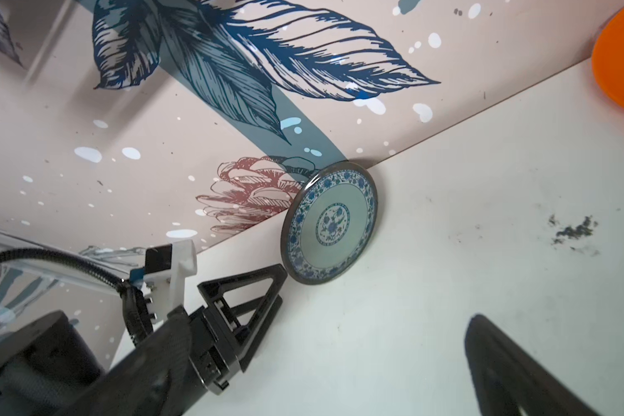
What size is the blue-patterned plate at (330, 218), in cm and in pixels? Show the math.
Real size ≈ 14.9 cm
Opposite edges: (294, 279), (363, 168)
Size in pixels = √((363 - 294)² + (279 - 168)²) = 131 px
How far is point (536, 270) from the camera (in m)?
0.205
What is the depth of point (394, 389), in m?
0.223
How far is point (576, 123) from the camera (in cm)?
23.6
